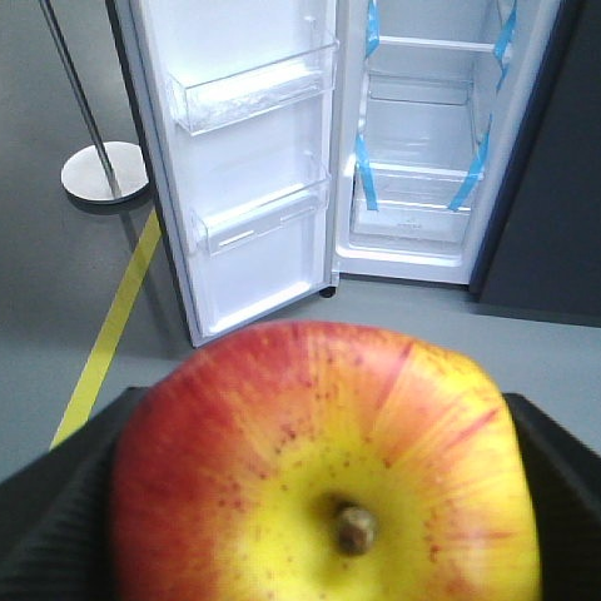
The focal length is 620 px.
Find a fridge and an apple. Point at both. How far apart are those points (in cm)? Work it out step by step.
Fridge: at (327, 138), depth ≈ 118.5 cm
Apple: at (313, 460), depth ≈ 8.9 cm
Offset in the image plane ≈ 30.0 cm
Depth offset = 118.5 − 8.9 = 109.6 cm
Distance = √(offset in the image plane² + depth offset²) = √(30.0² + 109.6²) = 113.6 cm
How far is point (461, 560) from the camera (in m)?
0.084
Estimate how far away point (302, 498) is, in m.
0.089
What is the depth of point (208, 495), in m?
0.086
